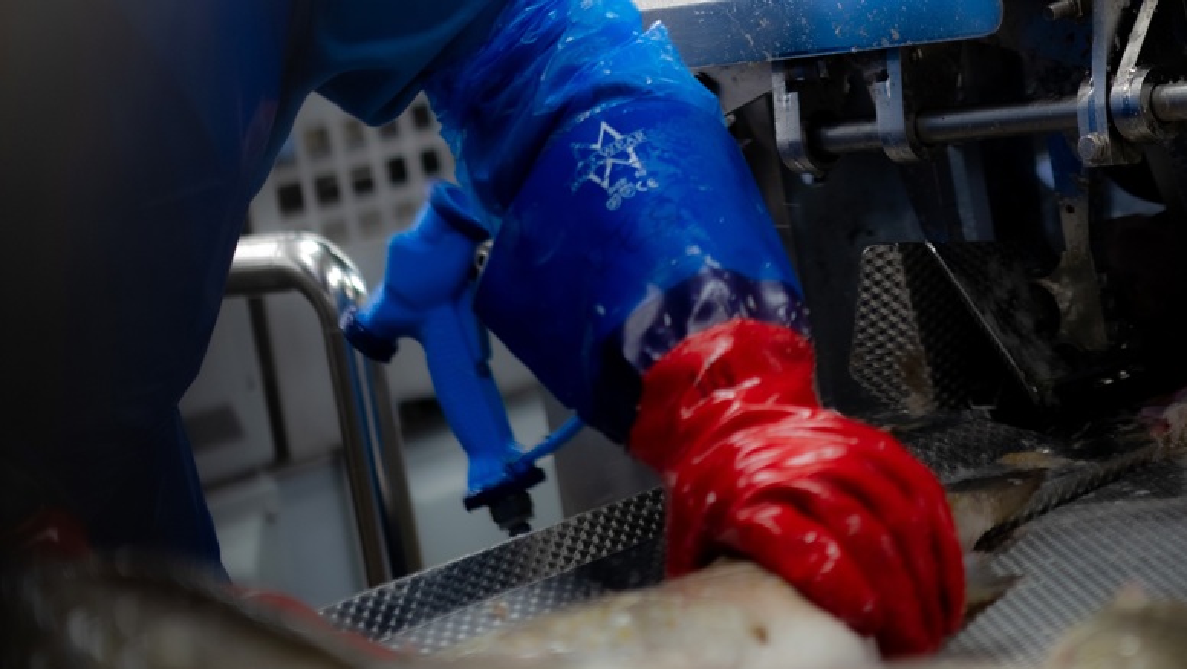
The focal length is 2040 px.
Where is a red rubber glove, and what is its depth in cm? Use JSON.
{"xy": [797, 486], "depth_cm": 101.6}
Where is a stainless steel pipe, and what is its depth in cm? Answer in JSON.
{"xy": [349, 389], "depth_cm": 179.7}
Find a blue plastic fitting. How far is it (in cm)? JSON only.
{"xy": [453, 348], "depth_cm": 157.8}
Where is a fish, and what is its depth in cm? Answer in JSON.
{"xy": [748, 613], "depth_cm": 96.4}
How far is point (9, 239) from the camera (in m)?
1.140
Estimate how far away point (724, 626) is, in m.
0.949
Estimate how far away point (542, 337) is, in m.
1.305
